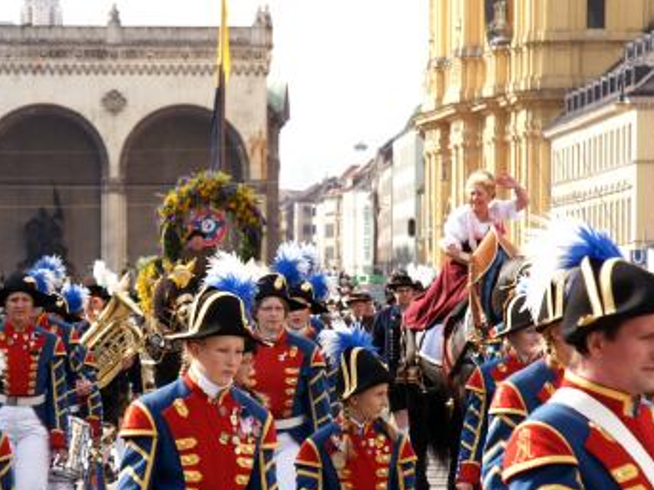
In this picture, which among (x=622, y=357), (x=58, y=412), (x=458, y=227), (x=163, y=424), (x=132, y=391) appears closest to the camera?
(x=622, y=357)

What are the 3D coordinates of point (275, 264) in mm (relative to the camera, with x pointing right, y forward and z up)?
(-360, 17332, -133)

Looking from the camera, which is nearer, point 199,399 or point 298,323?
point 199,399

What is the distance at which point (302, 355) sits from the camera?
1401cm

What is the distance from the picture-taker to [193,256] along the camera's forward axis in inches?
1049

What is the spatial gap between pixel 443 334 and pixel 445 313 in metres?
0.26

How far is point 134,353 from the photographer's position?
2251cm

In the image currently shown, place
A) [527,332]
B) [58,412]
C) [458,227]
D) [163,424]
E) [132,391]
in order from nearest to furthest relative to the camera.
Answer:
[163,424] → [527,332] → [58,412] → [458,227] → [132,391]

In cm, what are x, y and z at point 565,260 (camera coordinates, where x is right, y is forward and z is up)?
(64, 672, -4)

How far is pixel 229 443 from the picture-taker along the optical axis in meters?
9.88

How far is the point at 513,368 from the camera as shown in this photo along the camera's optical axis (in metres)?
14.0

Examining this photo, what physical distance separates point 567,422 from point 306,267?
34.8 ft

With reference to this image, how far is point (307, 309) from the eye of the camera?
16.1m

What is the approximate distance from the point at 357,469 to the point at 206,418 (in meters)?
1.70

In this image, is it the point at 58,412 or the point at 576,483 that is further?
the point at 58,412

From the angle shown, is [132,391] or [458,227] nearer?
[458,227]

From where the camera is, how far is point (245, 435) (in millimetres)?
9923

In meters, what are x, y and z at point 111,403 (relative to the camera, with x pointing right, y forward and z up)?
(-2.06, 23.59, -1.51)

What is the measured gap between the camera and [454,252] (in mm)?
19359

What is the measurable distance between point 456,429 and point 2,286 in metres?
5.87

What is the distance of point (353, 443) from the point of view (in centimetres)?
1156

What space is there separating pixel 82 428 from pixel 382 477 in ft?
18.8

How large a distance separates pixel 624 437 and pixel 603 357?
21 cm
